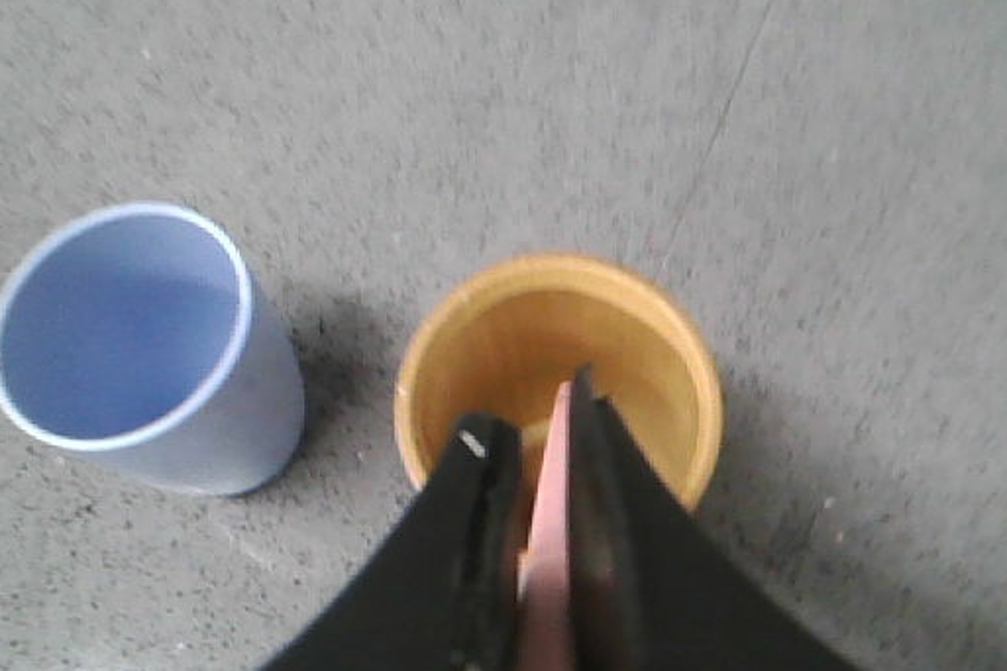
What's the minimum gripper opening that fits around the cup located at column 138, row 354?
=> 10.2 centimetres
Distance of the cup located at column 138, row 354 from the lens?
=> 35.1 centimetres
